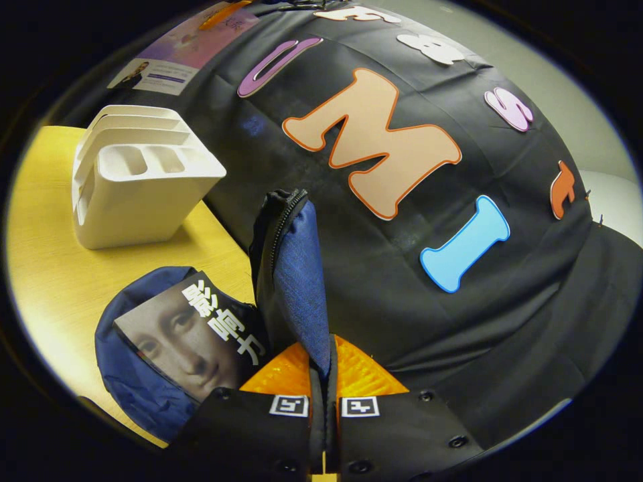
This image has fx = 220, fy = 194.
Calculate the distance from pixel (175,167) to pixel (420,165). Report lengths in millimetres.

500

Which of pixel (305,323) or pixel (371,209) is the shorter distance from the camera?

pixel (305,323)

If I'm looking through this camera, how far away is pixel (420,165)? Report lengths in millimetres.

430

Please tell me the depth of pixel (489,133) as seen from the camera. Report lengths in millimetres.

369

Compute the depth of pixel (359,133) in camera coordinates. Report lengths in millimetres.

432

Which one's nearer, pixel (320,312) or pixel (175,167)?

pixel (320,312)

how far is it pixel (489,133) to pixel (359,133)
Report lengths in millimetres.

376

